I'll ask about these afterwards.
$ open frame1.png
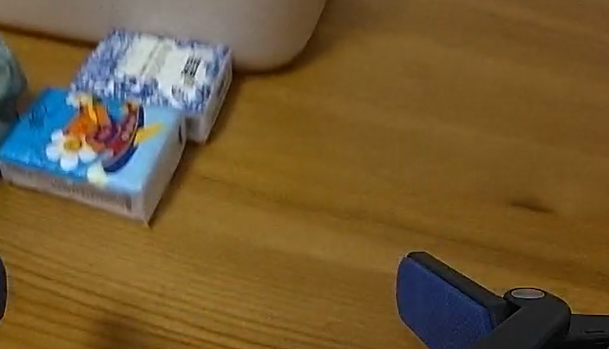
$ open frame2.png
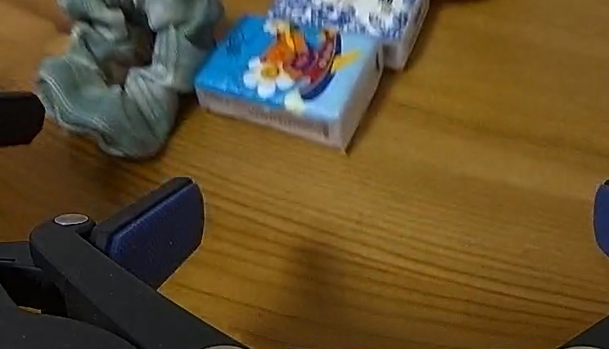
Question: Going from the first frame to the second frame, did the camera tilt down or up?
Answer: down

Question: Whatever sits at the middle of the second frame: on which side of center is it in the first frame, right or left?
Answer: left

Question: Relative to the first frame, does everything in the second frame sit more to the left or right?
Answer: right

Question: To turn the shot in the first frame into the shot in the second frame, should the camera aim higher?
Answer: no

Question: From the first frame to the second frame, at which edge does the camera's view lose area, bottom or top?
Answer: top

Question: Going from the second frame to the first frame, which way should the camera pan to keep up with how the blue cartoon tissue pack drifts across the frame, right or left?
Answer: left

